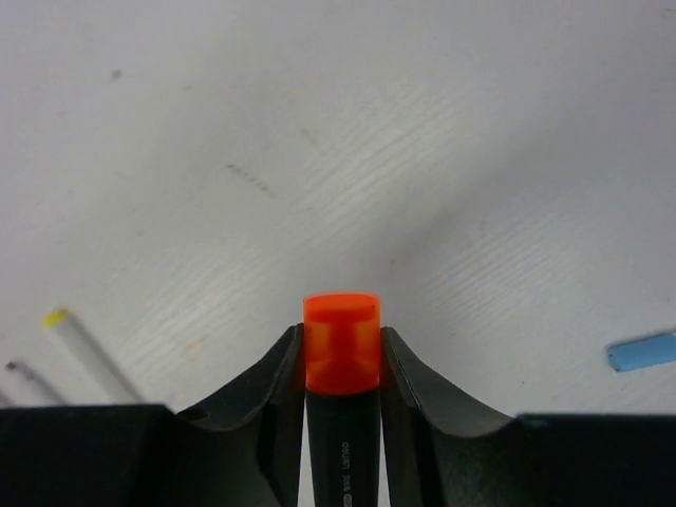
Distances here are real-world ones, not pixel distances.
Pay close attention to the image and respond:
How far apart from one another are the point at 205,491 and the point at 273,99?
19.6 centimetres

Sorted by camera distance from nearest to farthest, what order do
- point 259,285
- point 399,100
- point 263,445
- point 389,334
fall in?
point 263,445, point 389,334, point 399,100, point 259,285

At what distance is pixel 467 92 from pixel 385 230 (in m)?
0.078

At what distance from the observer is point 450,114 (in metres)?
0.203

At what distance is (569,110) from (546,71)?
22 millimetres

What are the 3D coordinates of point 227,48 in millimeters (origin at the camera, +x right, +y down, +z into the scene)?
(-61, -108, 211)

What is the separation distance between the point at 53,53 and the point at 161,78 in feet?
0.207

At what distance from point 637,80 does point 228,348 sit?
0.808 ft

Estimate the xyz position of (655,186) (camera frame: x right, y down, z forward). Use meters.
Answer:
(0.148, -0.035, 0.197)

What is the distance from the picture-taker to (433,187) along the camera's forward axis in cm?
20.9

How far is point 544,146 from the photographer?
0.200m

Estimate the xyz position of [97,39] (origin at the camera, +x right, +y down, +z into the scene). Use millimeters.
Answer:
(-132, -117, 218)

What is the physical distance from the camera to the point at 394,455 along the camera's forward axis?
0.103 metres

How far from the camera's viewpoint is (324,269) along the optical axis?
8.75 inches

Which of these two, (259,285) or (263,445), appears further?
(259,285)

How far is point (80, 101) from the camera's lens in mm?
224

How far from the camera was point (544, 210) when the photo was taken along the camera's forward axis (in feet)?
0.670

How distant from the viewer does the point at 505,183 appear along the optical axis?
205 mm

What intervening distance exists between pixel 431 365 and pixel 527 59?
0.160 m

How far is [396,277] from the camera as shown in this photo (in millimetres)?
218

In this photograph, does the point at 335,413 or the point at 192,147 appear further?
the point at 192,147

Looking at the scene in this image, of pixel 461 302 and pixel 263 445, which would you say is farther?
pixel 461 302

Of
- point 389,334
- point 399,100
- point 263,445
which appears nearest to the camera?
point 263,445
